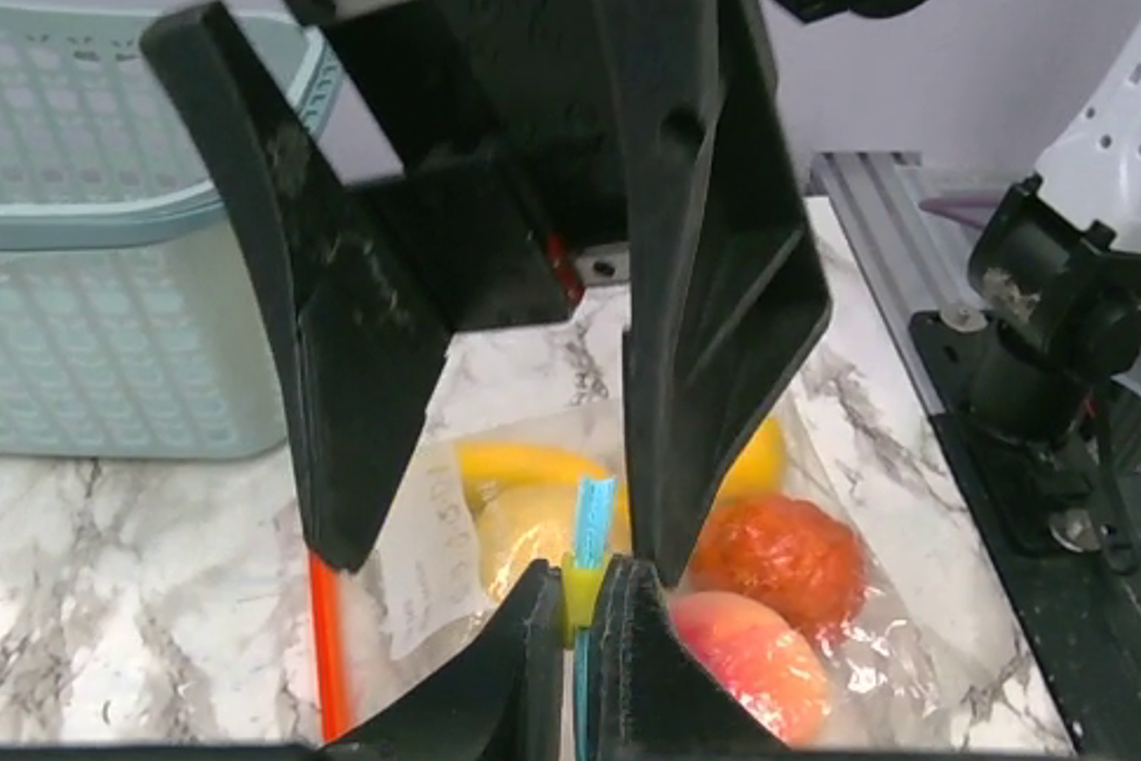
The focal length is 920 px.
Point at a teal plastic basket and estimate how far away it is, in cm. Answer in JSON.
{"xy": [66, 313], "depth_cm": 39.8}
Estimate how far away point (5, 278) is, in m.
0.381
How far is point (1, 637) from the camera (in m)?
0.416
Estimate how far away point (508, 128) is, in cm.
19.8
